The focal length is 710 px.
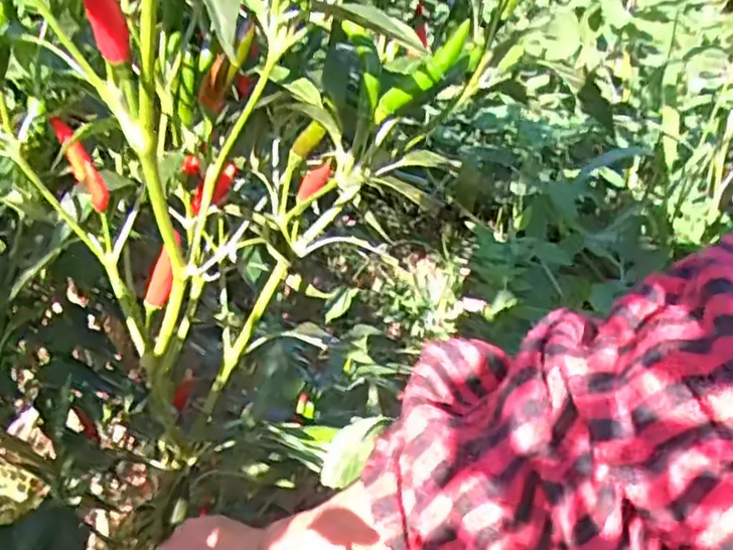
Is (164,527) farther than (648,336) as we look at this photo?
Yes

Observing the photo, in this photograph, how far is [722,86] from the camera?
98.1cm

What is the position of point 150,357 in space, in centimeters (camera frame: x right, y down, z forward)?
(-10.5, 4.0, 34.4)

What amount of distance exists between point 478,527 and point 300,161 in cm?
17.4

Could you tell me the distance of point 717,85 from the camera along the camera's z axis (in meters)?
0.973

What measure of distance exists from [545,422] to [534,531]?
0.045 metres

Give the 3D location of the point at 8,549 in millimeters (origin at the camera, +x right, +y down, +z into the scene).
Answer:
(-187, 144, 371)

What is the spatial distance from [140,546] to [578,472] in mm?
256

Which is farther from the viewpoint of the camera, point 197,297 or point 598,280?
point 598,280

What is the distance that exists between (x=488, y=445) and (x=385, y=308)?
0.699 meters

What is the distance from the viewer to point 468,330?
85.4 centimetres

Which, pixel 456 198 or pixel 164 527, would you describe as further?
pixel 456 198

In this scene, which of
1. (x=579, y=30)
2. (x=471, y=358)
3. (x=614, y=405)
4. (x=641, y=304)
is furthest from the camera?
(x=579, y=30)

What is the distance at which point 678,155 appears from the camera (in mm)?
885

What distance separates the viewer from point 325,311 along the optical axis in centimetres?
67.1

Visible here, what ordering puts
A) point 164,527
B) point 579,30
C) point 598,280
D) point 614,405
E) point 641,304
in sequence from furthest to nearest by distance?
point 579,30
point 598,280
point 164,527
point 641,304
point 614,405

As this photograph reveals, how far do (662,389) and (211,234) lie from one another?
9.46 inches

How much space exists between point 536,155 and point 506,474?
2.748 ft

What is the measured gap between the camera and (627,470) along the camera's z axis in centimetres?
24.5

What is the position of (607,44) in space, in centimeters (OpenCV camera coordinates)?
(35.1, -33.4, 103.2)

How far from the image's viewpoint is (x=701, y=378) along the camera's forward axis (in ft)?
0.768

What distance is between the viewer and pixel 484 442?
270 mm

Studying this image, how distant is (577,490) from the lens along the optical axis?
0.268m
